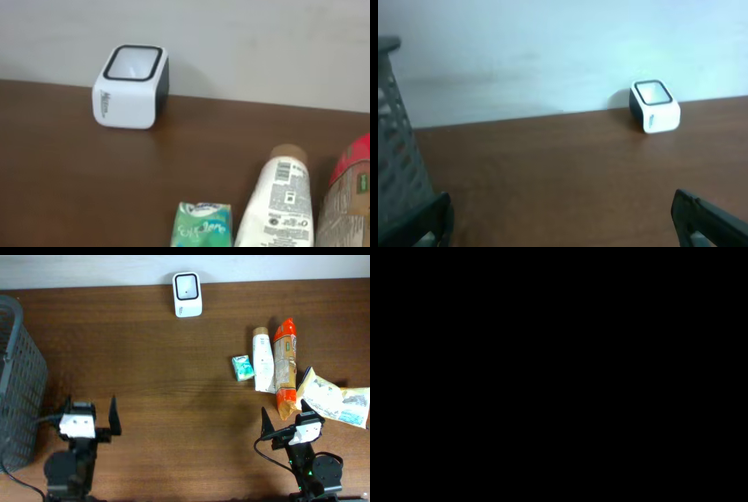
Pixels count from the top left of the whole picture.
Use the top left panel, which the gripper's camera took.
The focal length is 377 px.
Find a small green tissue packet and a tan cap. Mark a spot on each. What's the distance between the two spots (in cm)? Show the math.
Small green tissue packet: pixel (201, 240), depth ≈ 30.4 cm
Tan cap: pixel (290, 152), depth ≈ 39.1 cm
Difference across the image ≈ 11.0 cm
Depth difference = 39.1 - 30.4 = 8.7 cm
Total distance = √(difference across the image² + depth difference²) = √(11.0² + 8.7²) = 14.0 cm
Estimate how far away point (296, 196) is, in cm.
34.2
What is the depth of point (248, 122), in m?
0.57
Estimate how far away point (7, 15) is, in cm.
63.8
